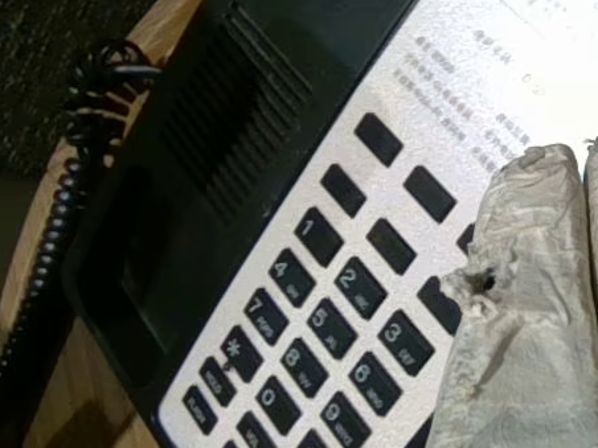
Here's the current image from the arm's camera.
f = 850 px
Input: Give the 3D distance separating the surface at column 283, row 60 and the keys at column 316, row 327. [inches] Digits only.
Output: 3.0
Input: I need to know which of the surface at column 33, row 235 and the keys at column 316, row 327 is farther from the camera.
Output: surface at column 33, row 235
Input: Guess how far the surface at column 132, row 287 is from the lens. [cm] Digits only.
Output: 30.2
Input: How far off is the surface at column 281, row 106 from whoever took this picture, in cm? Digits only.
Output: 24.9
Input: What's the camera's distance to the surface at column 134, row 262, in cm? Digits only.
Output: 30.1
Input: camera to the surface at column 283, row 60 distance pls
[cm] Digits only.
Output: 24.9
